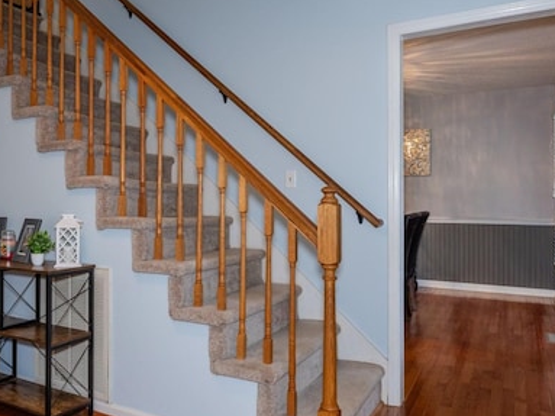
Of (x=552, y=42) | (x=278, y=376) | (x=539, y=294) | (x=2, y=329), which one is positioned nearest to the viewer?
(x=278, y=376)

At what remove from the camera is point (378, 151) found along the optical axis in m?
3.03

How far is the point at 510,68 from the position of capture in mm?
5577

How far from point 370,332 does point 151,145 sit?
6.52ft

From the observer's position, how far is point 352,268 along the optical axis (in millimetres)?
3130

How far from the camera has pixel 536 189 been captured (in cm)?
647

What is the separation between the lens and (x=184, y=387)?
2.44 metres

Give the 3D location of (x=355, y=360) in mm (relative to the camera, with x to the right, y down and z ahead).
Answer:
(443, 883, 3108)

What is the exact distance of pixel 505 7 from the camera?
275cm

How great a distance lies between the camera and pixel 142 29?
390 centimetres

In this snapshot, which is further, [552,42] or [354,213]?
[552,42]

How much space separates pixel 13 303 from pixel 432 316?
12.8 feet

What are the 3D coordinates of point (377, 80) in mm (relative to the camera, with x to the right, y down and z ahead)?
(552, -719, 3029)

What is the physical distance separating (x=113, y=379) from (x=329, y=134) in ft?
6.07

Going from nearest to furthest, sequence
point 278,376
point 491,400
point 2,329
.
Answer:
point 278,376, point 2,329, point 491,400

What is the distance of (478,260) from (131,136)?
4.83 meters

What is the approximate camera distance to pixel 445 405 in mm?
3033

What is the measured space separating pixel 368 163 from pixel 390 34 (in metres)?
0.72

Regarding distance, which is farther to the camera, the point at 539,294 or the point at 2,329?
the point at 539,294

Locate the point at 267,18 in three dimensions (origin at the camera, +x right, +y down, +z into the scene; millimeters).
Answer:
(-74, -1231, 3395)

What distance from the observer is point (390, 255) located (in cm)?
301

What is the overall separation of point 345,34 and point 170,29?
139 cm

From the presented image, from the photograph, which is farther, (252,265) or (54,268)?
(252,265)
